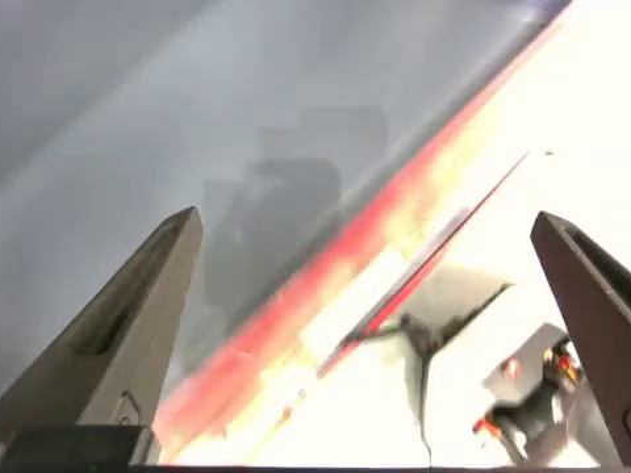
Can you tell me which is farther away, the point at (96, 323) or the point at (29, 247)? The point at (29, 247)
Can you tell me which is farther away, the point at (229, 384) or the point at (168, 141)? The point at (168, 141)
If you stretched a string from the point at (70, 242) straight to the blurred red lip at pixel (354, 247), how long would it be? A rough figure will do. 140 millimetres
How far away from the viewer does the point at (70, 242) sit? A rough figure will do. 216 millimetres
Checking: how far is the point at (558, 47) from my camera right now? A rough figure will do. 229 millimetres
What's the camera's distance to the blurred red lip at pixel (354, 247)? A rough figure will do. 199 millimetres
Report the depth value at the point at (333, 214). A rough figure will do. 203 millimetres
